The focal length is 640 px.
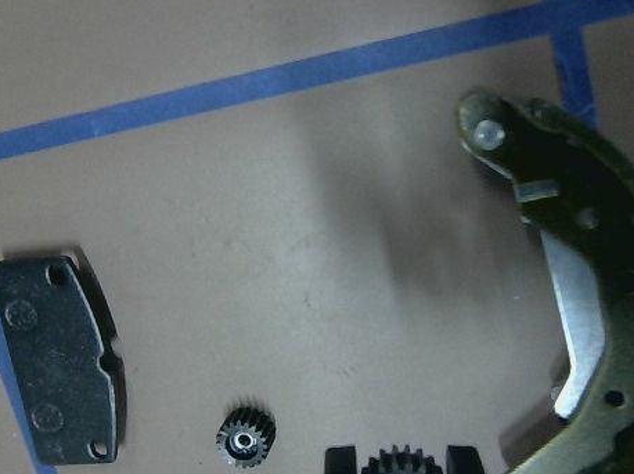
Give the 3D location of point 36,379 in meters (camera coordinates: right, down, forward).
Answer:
(-0.113, 0.058, 0.263)

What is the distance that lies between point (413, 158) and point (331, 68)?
1.64 inches

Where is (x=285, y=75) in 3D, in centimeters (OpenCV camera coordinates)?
(-1.1, -5.6, 22.6)

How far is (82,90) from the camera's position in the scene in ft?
0.79

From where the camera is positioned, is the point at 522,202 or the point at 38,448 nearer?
the point at 522,202

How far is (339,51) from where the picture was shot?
0.22 m

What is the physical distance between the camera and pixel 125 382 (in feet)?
0.88

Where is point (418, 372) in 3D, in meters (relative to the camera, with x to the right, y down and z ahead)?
(0.039, 0.052, 0.242)

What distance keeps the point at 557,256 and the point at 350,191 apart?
0.07m

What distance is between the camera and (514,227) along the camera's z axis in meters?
0.22

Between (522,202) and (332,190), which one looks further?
(332,190)

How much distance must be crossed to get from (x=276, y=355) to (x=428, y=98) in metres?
0.11

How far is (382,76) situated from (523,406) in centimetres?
13.2

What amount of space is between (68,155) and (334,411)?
14.1cm

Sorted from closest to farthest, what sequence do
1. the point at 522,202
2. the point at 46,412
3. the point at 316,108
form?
1. the point at 522,202
2. the point at 316,108
3. the point at 46,412

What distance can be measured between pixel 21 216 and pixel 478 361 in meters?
0.18

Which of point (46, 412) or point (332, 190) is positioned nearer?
point (332, 190)

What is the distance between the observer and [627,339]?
0.675ft

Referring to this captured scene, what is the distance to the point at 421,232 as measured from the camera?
229 mm

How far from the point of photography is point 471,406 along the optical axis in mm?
240

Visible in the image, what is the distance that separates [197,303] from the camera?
0.830ft

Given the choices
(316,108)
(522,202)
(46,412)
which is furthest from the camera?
(46,412)

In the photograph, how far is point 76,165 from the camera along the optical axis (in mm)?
249
